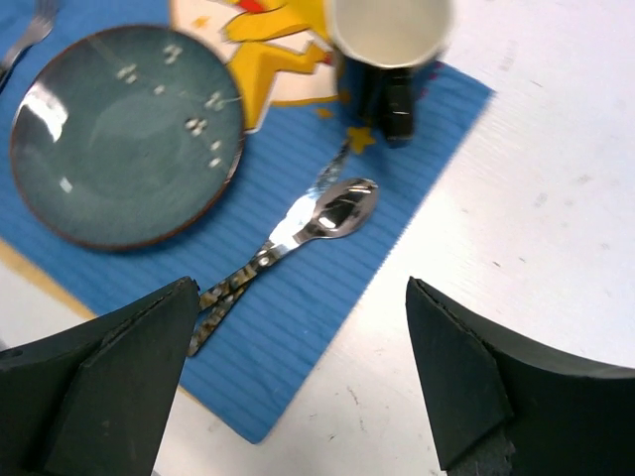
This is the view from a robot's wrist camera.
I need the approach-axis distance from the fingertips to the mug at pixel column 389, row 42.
17.7 cm
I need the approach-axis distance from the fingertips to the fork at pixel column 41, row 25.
33.5 cm
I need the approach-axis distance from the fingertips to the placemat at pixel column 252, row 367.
4.0 cm
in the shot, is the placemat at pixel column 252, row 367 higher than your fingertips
Nope
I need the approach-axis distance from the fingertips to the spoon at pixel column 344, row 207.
14.6 cm
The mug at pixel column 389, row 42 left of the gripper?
Nope
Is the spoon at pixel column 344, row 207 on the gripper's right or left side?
Right
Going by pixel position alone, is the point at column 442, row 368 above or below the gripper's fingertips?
Below
